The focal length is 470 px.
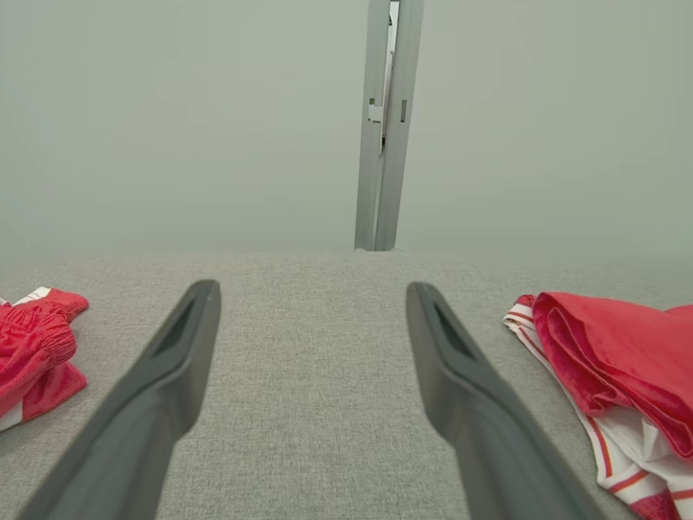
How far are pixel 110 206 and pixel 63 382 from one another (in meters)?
0.567

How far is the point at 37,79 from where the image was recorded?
2.252 ft

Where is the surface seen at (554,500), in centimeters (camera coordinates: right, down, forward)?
(2.8, 3.2, 6.4)

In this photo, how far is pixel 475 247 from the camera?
89.3 cm

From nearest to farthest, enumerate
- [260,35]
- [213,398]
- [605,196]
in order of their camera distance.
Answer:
1. [213,398]
2. [260,35]
3. [605,196]

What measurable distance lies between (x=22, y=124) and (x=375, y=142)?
58.3 cm

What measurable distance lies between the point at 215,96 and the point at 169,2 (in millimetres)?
146

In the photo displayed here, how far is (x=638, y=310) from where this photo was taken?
13.95 inches

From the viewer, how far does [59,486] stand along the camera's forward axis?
0.181ft

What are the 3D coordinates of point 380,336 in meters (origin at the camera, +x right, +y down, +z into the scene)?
(0.026, 0.061, 0.374)

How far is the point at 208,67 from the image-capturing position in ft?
2.351

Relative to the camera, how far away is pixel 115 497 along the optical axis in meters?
0.058

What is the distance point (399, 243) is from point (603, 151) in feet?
1.252

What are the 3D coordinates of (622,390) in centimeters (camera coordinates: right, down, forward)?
(16.2, 7.7, 28.9)

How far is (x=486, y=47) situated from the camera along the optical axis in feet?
2.497

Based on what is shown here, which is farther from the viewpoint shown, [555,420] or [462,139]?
[462,139]

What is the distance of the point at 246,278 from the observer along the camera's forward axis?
1.505 ft

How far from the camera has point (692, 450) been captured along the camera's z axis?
24.4 cm

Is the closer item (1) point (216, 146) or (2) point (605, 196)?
(1) point (216, 146)

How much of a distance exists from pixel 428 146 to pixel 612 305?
515 mm

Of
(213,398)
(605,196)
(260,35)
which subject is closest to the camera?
(213,398)

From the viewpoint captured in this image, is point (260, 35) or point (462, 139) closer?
point (260, 35)

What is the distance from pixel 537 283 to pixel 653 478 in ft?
0.794
